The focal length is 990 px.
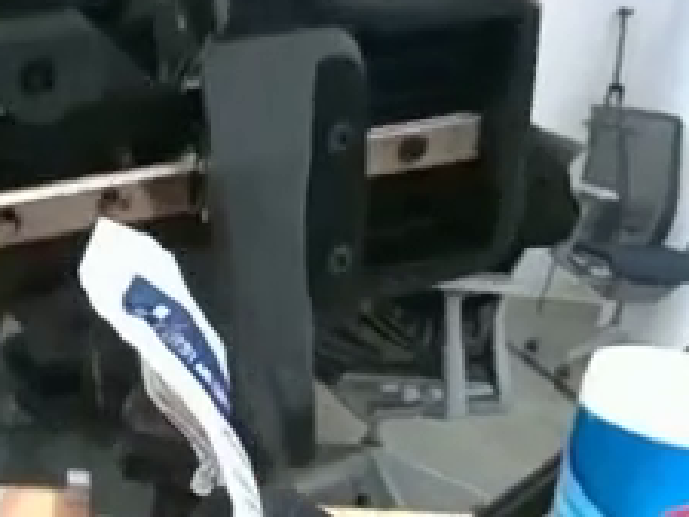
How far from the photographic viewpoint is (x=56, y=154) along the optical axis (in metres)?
0.183

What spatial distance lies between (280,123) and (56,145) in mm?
43

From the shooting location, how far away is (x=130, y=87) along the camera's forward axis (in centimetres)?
18.3

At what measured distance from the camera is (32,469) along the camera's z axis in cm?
230.7

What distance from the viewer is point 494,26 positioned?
0.203 m

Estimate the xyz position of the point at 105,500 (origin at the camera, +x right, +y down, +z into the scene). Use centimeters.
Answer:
(-17.3, 17.6, 69.5)

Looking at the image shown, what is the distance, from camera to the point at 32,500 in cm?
73.1

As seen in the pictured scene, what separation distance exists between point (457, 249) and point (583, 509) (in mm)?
398

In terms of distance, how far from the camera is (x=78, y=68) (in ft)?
0.597

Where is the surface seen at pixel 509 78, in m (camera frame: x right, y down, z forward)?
(0.031, -0.035, 0.207)

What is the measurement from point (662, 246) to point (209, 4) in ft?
14.065

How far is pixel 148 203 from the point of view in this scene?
0.583 feet

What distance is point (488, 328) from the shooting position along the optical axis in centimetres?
220.9

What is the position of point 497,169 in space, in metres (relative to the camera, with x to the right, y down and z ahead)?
(0.030, -0.017, 0.211)

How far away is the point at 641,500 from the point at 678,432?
41 mm

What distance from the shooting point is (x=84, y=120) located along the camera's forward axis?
0.182 metres

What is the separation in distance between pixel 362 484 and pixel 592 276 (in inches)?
79.71
